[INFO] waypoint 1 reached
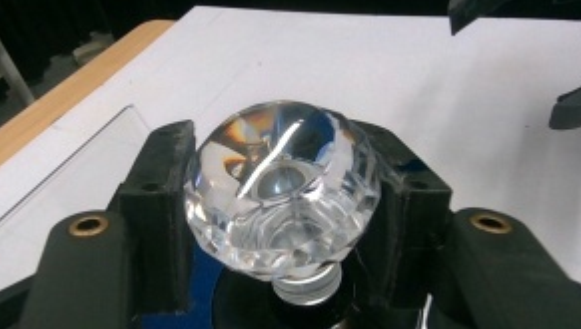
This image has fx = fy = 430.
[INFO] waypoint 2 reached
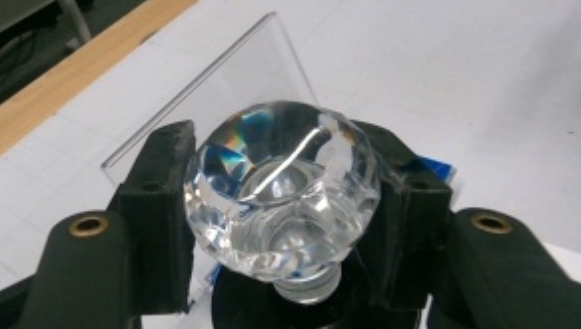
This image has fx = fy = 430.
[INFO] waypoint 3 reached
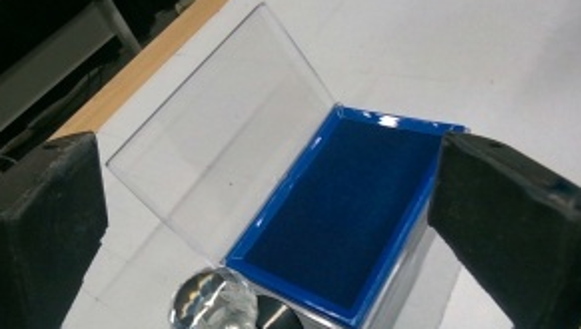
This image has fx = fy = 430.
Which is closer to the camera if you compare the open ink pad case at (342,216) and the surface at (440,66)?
Looks like the open ink pad case at (342,216).
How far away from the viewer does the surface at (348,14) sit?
405 mm or so.
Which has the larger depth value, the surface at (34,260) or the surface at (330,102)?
The surface at (330,102) is deeper.
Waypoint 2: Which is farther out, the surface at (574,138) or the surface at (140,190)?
the surface at (574,138)
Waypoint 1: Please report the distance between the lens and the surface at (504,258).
The camera is 72 mm from the surface at (504,258).
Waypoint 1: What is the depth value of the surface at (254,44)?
The camera is 496 mm from the surface at (254,44).
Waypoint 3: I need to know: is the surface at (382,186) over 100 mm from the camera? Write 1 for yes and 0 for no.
1
